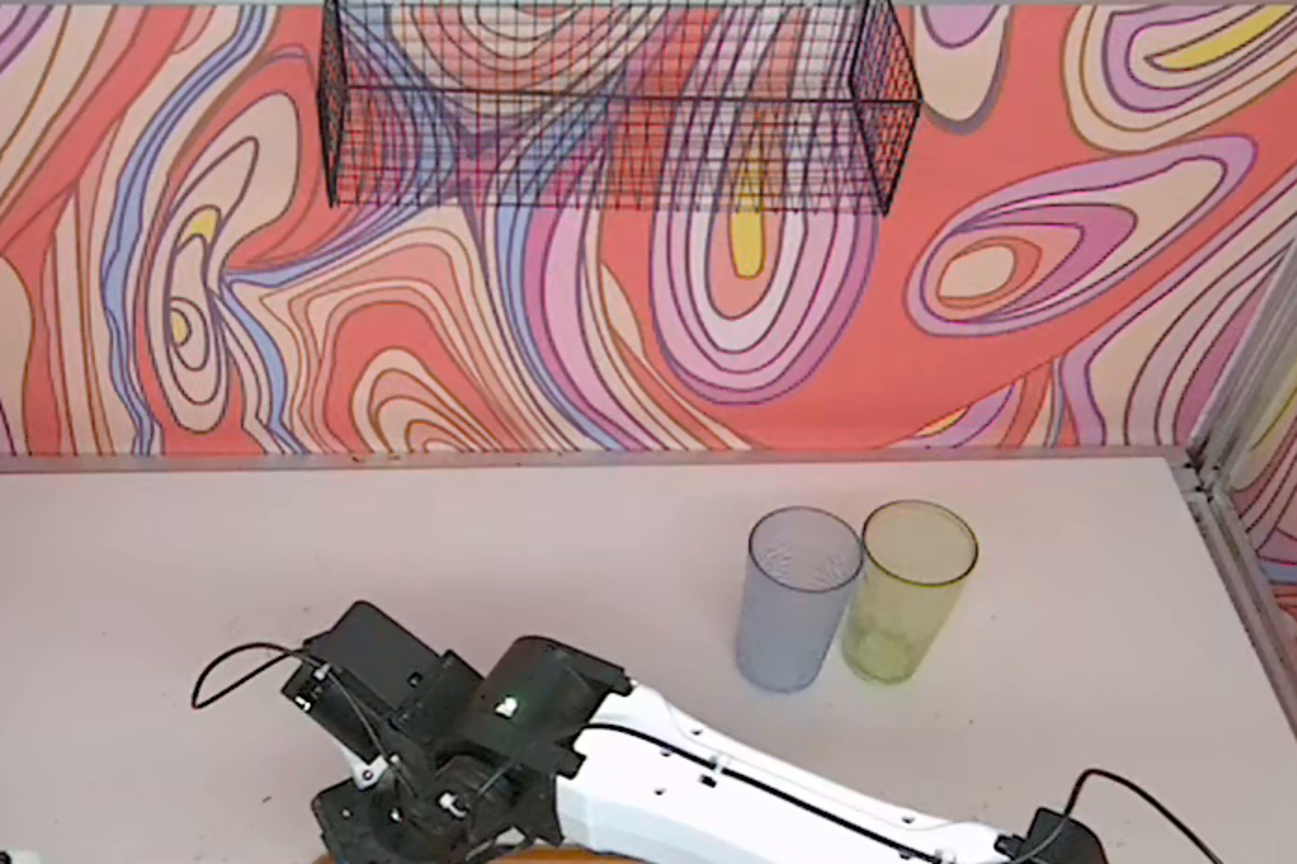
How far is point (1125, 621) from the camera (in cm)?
112.5
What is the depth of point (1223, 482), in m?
1.270
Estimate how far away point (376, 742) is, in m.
0.640
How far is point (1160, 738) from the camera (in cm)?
105.6
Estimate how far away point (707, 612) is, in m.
1.119
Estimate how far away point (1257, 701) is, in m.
1.076
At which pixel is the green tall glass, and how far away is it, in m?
(917, 554), 0.983 m
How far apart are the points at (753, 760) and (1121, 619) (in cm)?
69.0
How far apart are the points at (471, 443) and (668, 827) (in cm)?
74.2
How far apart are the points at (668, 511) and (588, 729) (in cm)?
68.3
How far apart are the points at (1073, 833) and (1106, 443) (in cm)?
85.4
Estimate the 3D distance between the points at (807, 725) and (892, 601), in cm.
13.8
